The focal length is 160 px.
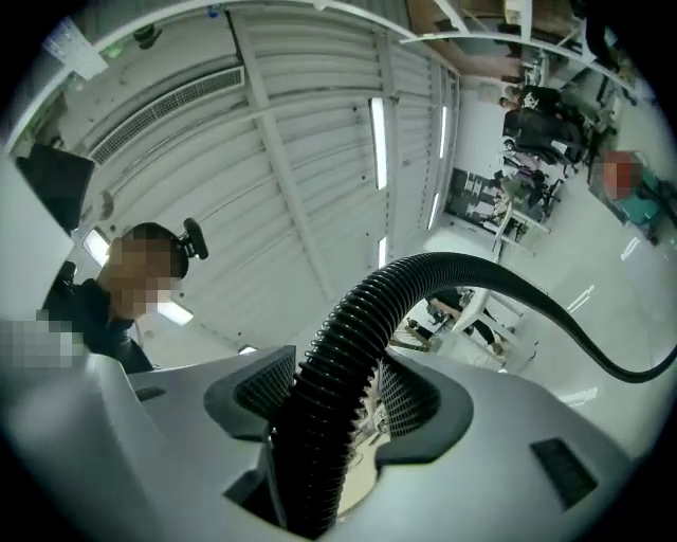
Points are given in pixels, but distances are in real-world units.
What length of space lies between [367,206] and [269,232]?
1.870 m

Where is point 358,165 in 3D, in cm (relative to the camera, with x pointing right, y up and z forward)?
(34.6, 159.4, 222.6)

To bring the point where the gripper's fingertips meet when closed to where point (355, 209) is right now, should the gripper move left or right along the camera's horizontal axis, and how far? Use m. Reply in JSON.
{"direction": "right", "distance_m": 0.360}

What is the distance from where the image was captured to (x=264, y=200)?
5.422ft

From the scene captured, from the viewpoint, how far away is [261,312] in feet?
7.958

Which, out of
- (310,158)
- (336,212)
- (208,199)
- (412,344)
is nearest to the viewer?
(208,199)

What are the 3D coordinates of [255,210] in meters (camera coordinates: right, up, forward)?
(-0.900, 0.656, 1.634)

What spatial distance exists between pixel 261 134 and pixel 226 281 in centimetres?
170.3

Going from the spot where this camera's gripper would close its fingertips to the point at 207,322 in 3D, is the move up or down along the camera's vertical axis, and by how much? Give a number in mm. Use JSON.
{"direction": "down", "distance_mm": 699}

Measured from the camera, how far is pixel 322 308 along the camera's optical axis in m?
3.519

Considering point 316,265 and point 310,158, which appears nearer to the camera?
point 310,158

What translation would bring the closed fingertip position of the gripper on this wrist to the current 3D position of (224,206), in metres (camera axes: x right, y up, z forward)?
(-1.128, 0.684, 1.287)

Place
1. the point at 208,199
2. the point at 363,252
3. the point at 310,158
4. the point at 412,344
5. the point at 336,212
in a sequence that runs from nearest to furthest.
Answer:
the point at 208,199 < the point at 310,158 < the point at 336,212 < the point at 363,252 < the point at 412,344

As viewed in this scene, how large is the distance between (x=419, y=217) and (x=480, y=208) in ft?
8.107

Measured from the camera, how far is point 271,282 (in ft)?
7.488

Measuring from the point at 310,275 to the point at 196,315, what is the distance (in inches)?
72.72

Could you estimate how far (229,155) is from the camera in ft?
3.810

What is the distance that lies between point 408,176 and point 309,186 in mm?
2704

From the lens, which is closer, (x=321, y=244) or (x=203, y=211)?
(x=203, y=211)

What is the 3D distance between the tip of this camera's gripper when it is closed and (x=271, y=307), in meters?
2.701

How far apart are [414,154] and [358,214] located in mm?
2149

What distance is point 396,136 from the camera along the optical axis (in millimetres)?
2113

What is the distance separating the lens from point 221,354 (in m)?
2.210

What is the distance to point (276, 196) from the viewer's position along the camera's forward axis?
67.43 inches

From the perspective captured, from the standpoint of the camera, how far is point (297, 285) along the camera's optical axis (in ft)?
8.805

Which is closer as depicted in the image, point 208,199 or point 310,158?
point 208,199

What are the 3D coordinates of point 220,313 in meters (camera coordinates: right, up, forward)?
(-1.612, -0.635, 1.923)
